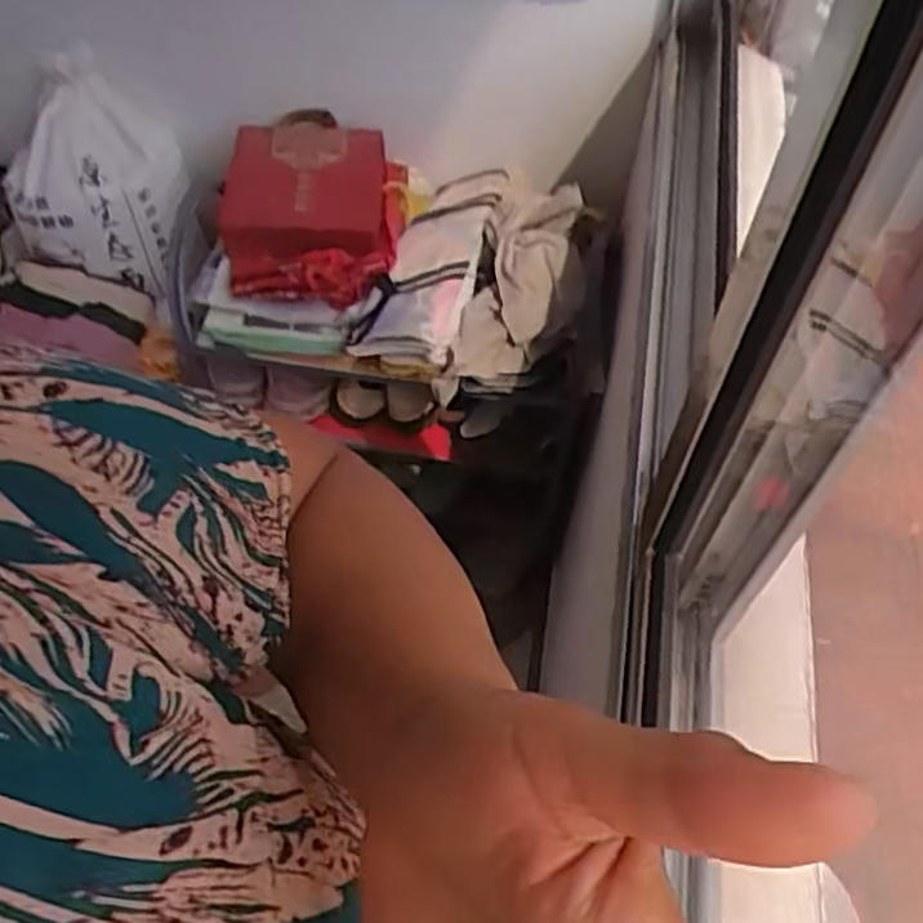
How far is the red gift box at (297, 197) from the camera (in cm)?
111.6
